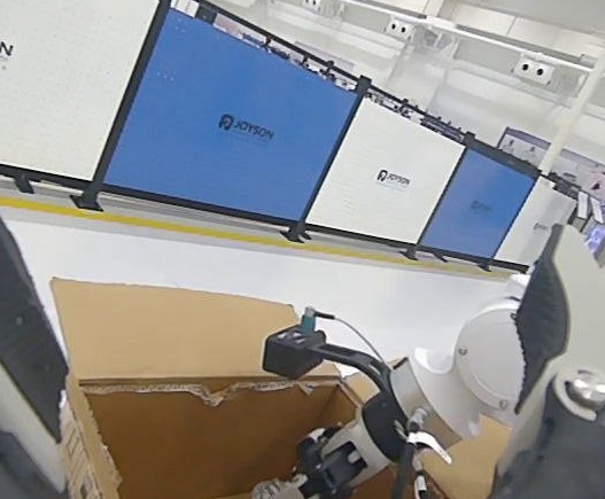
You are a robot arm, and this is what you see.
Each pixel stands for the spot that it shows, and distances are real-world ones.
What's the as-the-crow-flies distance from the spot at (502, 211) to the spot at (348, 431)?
5.18 metres.
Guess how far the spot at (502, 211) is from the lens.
5.27 metres.
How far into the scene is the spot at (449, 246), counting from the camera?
5.03 metres.
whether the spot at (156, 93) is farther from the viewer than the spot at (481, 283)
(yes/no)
No.
